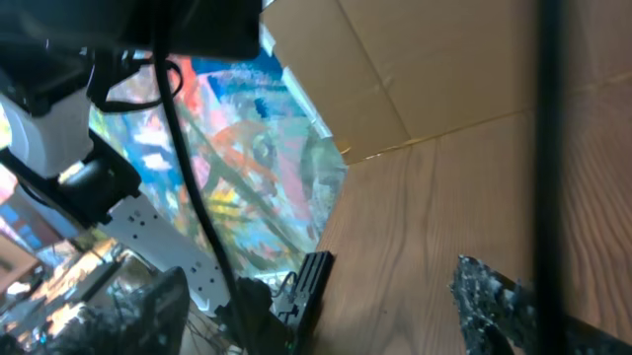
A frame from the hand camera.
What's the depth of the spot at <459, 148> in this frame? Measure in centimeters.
71.8 cm.
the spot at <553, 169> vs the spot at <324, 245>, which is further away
The spot at <324, 245>.
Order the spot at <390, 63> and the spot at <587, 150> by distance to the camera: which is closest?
The spot at <587, 150>.
